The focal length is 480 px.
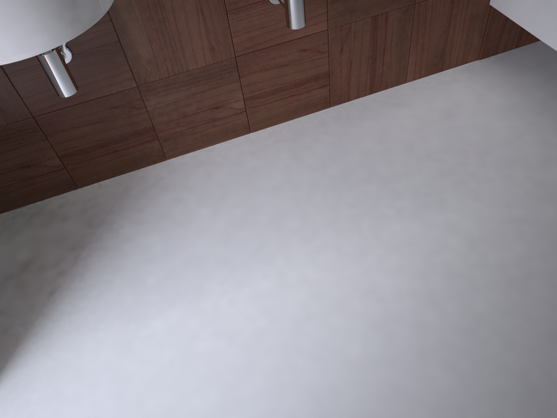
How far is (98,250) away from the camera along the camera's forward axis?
4.89ft

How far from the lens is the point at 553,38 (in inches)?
58.8

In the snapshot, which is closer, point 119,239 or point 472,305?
point 472,305

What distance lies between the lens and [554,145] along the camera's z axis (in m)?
1.57

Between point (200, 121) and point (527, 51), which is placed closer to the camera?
point (200, 121)

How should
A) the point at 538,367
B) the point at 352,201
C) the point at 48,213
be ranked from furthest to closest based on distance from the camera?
the point at 48,213, the point at 352,201, the point at 538,367

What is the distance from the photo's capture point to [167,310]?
1329mm

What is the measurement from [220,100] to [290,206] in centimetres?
43

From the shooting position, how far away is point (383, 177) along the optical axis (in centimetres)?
156

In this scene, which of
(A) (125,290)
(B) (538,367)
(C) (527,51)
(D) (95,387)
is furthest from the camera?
(C) (527,51)

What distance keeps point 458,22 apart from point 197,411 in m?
1.53

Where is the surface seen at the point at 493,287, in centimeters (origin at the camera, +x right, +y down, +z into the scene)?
(57, 21, 127)

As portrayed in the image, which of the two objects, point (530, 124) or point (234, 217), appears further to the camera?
point (530, 124)

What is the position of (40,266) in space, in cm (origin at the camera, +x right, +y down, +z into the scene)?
(-73, 18, 147)

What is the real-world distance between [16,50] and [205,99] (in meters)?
0.75

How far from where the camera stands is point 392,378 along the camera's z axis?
115cm

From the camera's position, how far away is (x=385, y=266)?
134 centimetres

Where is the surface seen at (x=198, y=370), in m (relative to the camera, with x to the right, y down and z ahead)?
(-0.20, 0.40, 1.21)

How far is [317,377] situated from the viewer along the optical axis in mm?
1166

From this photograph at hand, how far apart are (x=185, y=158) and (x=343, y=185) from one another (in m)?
0.57

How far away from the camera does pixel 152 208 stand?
5.17 feet

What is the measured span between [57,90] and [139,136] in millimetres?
408

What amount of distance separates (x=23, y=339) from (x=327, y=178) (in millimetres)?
1005
